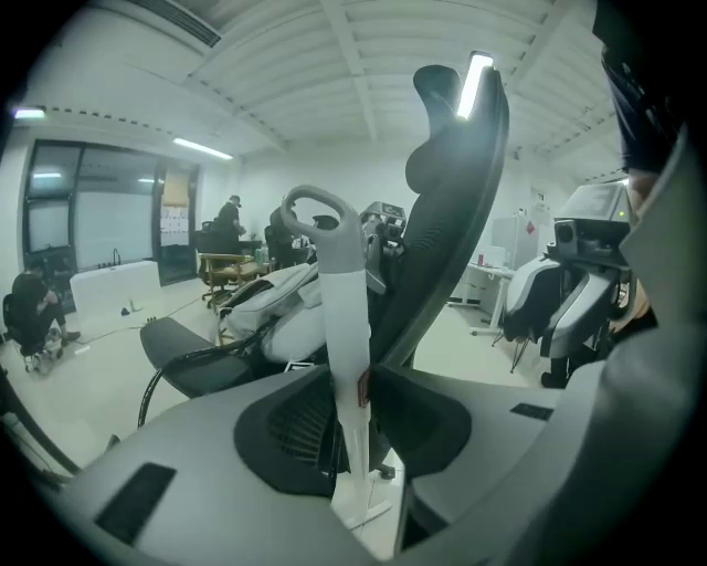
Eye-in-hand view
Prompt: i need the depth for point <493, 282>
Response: Around 205 centimeters.

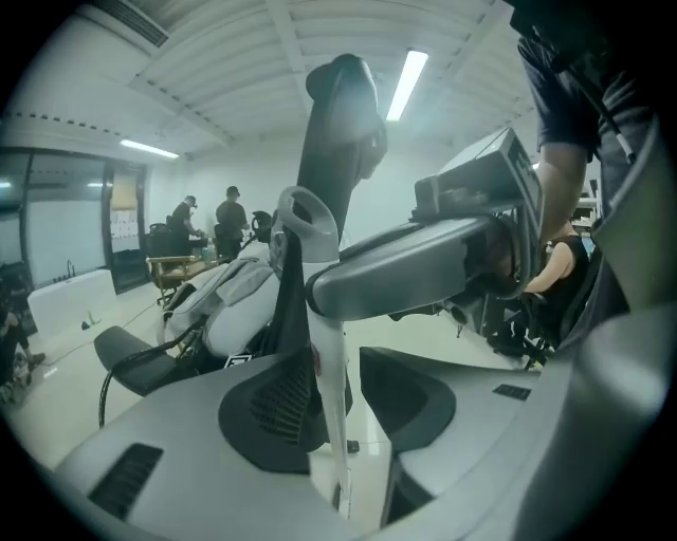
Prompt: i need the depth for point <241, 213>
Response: Around 216 centimeters.

